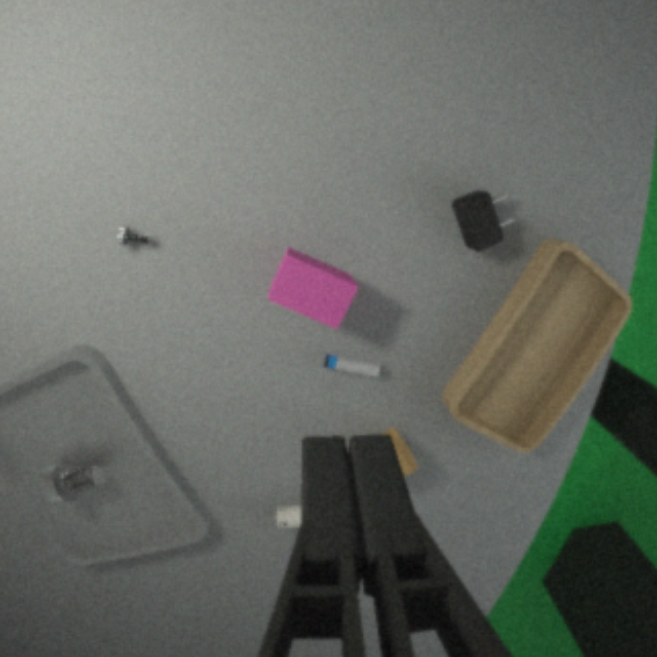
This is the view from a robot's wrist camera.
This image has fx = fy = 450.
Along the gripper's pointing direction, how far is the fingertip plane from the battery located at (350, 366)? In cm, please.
I'd say 22.1cm.
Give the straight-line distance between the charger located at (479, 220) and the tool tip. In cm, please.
About 24.4cm.
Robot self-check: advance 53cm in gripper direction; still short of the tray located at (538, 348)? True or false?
false
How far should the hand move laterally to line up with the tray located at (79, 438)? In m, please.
I'd say 0.217m to the left.
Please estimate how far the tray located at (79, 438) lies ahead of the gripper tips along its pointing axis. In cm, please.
It's 22.4cm.
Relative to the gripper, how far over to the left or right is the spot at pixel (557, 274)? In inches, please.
For the spot at pixel (557, 274): 7.9in to the right.
